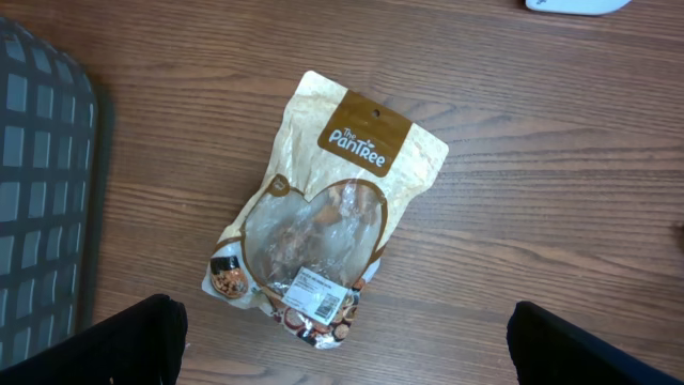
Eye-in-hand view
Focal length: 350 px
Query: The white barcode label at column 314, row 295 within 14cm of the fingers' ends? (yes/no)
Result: No
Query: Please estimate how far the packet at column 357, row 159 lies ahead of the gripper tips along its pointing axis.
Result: In the pointing direction, the distance still to close between the jaws and the packet at column 357, row 159 is 21.7cm.
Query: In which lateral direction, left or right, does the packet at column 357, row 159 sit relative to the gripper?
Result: Compared with the jaws, the packet at column 357, row 159 is off to the right.
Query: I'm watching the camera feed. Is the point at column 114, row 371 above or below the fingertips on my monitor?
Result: The point at column 114, row 371 appears below the fingertips in the 2D image.
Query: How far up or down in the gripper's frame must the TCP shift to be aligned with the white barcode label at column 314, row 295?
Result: In the gripper's own frame, the vertical correction needed to align with the white barcode label at column 314, row 295 is 14.5cm down.
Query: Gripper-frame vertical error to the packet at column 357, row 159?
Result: The up/down move of the end effector in its own frame that lines it up with the packet at column 357, row 159 is 3.6cm down.
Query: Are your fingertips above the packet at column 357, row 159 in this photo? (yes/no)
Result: No.
